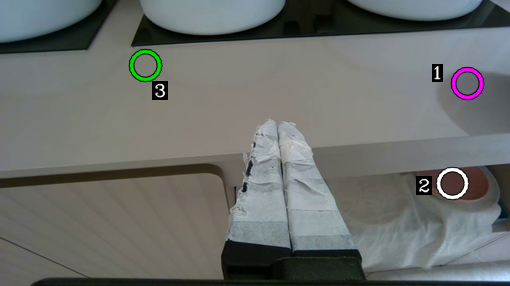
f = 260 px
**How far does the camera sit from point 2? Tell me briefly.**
Approximately 769 millimetres.

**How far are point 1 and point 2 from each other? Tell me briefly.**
Roughly 475 millimetres.

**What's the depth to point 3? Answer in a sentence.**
It's roughly 454 millimetres from the lens.

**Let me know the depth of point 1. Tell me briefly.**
Roughly 419 millimetres.

